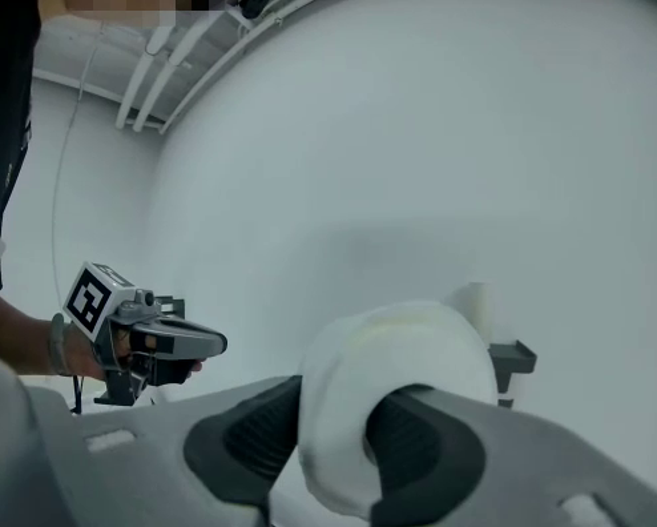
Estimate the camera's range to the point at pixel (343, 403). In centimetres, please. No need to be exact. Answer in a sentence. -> Looking through the camera, the point at pixel (343, 403) is about 8 centimetres away.
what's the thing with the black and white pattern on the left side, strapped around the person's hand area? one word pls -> gripper
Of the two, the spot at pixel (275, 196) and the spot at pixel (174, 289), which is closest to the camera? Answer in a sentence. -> Of the spot at pixel (275, 196) and the spot at pixel (174, 289), the lower depth value goes to the spot at pixel (275, 196).
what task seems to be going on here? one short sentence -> someone seems to be using hand-held grippers to handle a white roll near a wall-mounted holder.
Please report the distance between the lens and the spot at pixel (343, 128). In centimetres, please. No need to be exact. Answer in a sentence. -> Looking through the camera, the spot at pixel (343, 128) is about 45 centimetres away.
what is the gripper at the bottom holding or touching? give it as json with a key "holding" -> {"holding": "white roll"}
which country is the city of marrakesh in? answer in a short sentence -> marrakesh is in morocco.
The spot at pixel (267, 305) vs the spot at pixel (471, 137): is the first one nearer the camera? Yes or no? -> no
